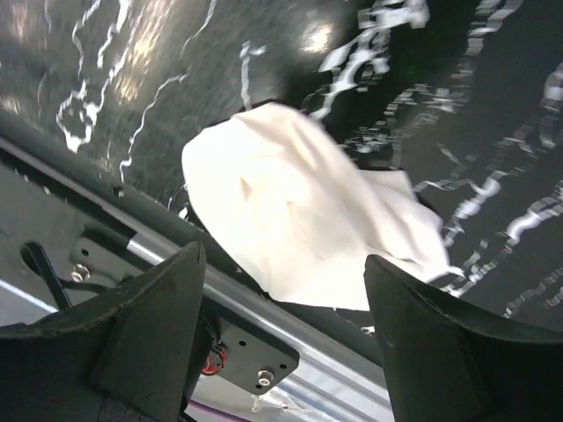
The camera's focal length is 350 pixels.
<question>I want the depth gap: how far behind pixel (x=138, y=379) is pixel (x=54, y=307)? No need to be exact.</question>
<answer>approx. 9 inches</answer>
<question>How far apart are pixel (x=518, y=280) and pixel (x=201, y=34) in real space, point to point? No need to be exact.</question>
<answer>approx. 10 inches</answer>
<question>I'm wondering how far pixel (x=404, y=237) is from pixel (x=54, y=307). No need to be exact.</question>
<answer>approx. 12 inches</answer>
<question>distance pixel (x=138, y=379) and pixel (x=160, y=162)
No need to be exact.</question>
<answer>approx. 6 inches</answer>
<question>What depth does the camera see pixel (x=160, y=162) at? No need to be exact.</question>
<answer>approx. 9 inches</answer>
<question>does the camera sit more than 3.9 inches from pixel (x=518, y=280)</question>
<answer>yes</answer>
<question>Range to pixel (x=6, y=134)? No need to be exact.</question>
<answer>approx. 10 inches</answer>
